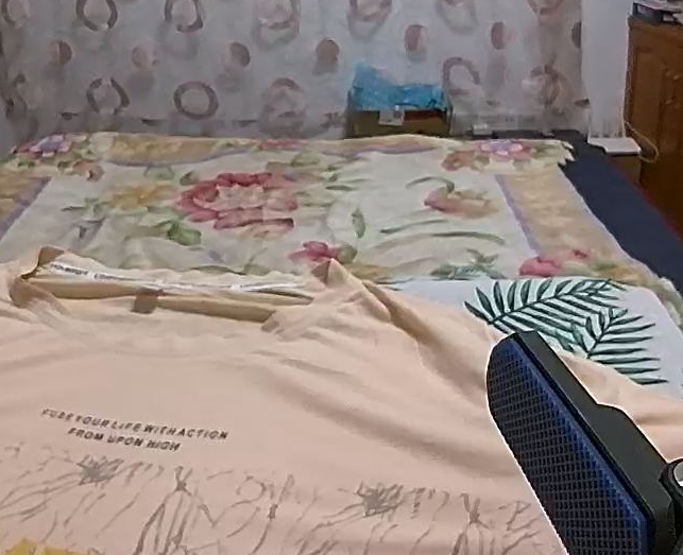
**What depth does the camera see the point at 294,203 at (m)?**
1.29 metres

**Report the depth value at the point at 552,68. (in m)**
2.14 metres

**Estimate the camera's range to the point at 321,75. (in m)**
2.18 metres

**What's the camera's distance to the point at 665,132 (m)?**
1.97 metres

